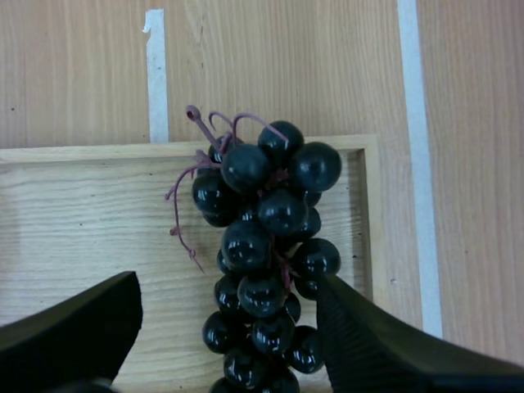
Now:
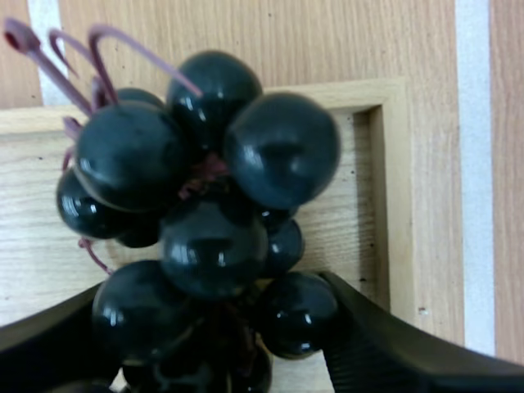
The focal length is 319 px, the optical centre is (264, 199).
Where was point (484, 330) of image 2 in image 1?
[433, 295]
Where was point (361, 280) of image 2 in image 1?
[353, 257]
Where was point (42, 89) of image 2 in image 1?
[150, 131]
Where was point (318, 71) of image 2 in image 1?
[325, 128]
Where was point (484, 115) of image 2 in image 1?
[425, 157]
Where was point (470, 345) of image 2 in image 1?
[425, 306]
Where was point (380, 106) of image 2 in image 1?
[363, 149]
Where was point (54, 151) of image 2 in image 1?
[160, 169]
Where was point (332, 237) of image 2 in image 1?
[335, 228]
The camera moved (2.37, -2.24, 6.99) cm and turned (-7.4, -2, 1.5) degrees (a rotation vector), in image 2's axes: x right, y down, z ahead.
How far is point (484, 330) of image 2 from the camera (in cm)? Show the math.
Same point in image 1: (433, 295)
Lens distortion: small
Corrected for the turn = (433, 295) rotated by (7.4, 2, -1.5) degrees = (444, 248)
Disparity in y = 248 - 330 = -82 px
Pixels from centre = 248 - 199 = 49 px
Depth = (focal length * move down - pixels from centre * move ahead) / disparity = (319 * (-2.24) - 49 * 6.99) / (-82) = (-714.56 - 342.51) / (-82) = -1057.07 / (-82) = 12.9 cm
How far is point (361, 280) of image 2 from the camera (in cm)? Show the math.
Same point in image 1: (353, 257)
Lens distortion: small
Corrected for the turn = (353, 257) rotated by (7.4, 2, -1.5) degrees = (365, 213)
Disparity in y = 213 - 280 = -67 px
Pixels from centre = 213 - 199 = 14 px
Depth = (focal length * move down - pixels from centre * move ahead) / disparity = (319 * (-2.24) - 14 * 6.99) / (-67) = (-714.56 - 97.86) / (-67) = -812.42 / (-67) = 12.1 cm
